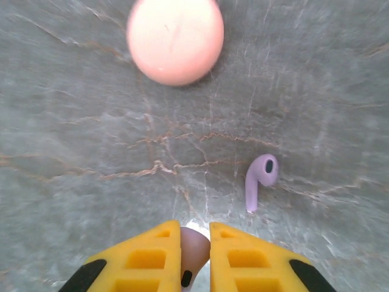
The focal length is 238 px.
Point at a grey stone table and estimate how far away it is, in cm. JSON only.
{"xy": [73, 109], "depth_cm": 15.3}
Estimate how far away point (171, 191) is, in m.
0.14
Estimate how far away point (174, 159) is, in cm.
13.8
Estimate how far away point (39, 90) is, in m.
0.16
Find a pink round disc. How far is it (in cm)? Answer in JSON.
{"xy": [175, 39], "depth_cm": 11.2}
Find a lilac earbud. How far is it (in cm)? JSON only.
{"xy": [194, 248], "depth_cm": 8.5}
